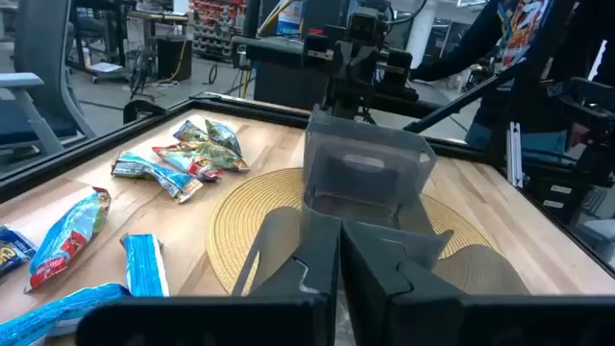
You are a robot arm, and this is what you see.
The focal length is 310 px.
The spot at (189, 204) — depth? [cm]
Approx. 38.0 centimeters

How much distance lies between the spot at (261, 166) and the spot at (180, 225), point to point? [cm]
Approx. 18.6 centimeters

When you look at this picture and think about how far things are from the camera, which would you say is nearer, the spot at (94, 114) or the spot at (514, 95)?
The spot at (514, 95)

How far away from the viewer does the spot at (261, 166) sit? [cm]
Approx. 50.4 centimeters

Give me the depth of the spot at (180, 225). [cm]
Approx. 34.5 centimeters

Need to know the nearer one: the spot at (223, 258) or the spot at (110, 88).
The spot at (223, 258)

